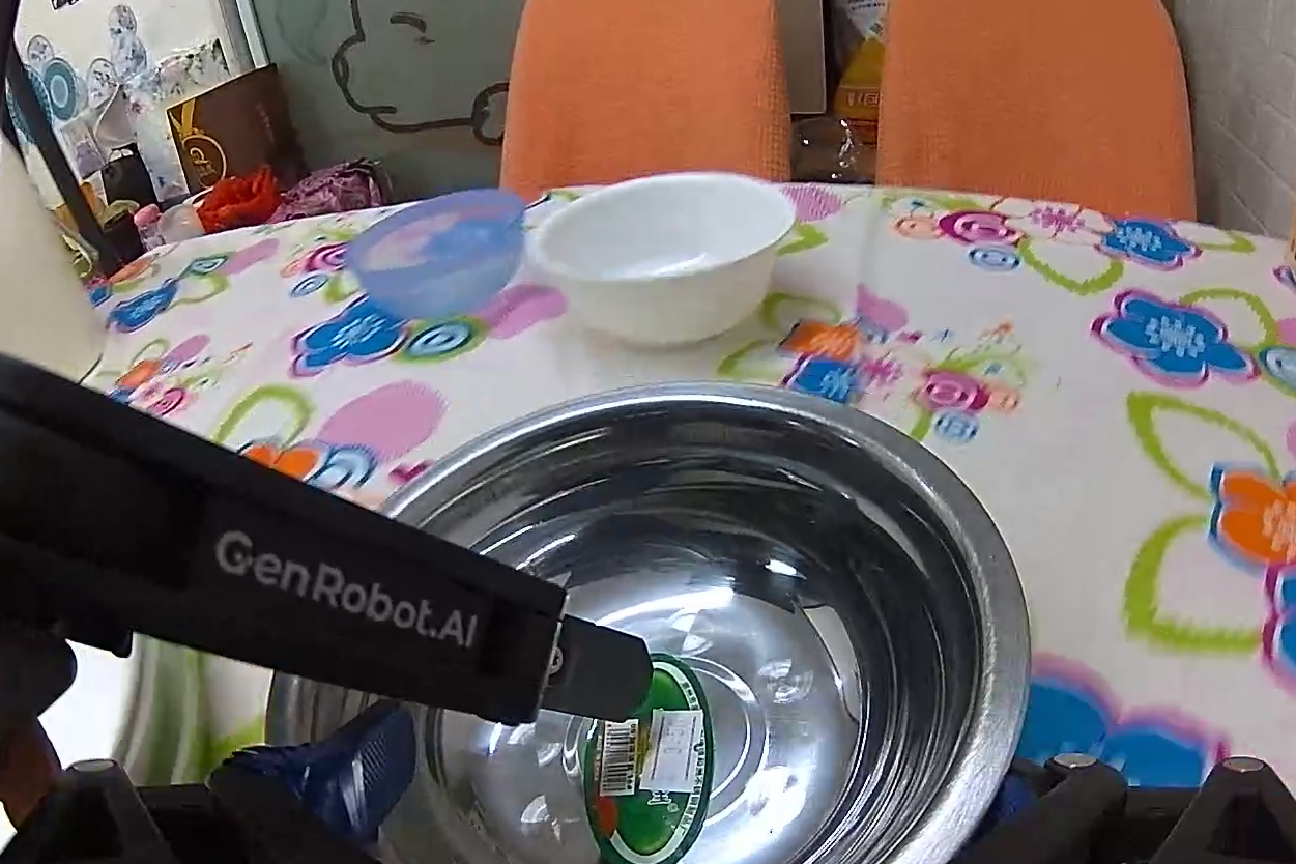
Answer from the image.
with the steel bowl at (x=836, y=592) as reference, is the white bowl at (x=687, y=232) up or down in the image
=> up
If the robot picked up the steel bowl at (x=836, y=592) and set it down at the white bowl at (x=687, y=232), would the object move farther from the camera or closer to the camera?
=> farther
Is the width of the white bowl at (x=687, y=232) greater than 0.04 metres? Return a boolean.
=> true
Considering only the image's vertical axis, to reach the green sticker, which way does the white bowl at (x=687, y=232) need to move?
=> down
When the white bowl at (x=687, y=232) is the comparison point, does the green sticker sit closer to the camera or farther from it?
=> closer
